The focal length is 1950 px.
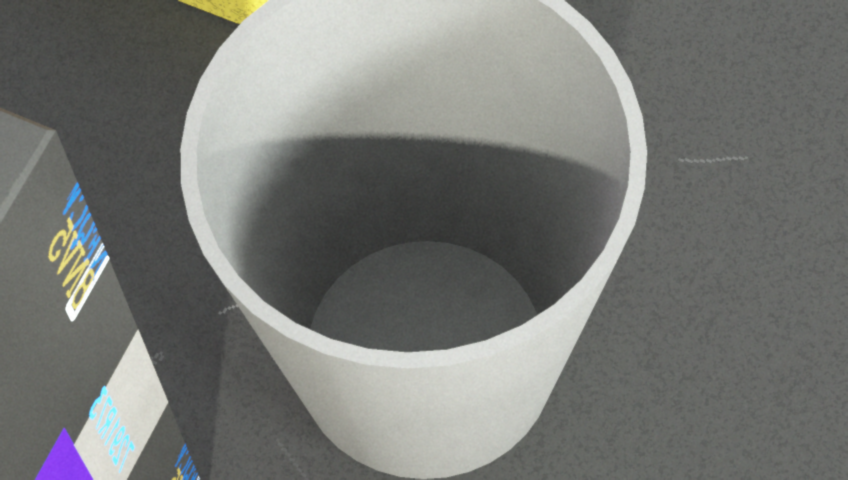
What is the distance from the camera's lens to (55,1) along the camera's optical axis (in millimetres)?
503

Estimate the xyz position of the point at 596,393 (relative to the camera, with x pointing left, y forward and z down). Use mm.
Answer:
(-40, 454, 36)

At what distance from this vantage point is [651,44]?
1.618 feet

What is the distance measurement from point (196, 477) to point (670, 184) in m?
0.14

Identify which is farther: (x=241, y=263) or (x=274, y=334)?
(x=241, y=263)

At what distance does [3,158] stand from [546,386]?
0.524 feet

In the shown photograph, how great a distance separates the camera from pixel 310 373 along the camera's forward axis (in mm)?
373

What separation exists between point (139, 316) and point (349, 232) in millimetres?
55

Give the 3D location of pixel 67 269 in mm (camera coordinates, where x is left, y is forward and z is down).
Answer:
(57, 310, 5)

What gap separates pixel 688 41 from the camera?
19.42 inches

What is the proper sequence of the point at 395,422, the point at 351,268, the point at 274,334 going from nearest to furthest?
the point at 274,334, the point at 395,422, the point at 351,268

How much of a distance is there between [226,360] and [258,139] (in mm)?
79

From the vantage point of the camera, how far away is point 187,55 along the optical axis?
49.5 cm

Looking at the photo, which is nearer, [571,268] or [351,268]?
[571,268]

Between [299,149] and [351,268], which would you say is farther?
[351,268]

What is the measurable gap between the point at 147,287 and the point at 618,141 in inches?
5.64

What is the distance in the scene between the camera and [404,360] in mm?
347

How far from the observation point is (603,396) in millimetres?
454

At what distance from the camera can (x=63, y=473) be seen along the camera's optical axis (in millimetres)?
345

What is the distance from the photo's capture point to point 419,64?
409mm

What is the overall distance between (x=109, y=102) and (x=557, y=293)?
12.9 cm

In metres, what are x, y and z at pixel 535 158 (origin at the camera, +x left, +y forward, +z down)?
(-0.024, 0.419, -0.017)

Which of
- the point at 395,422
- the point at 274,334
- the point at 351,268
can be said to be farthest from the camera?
the point at 351,268
